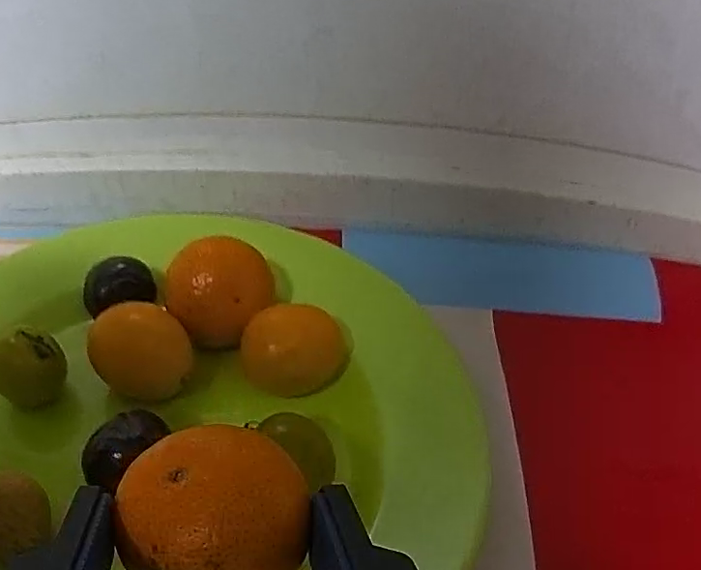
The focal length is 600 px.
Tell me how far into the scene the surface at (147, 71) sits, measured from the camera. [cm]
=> 23
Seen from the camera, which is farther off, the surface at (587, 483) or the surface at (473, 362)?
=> surface at (473, 362)
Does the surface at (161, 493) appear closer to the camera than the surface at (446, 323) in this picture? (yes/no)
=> yes
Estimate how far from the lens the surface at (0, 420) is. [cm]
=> 18
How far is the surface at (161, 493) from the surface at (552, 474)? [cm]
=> 15
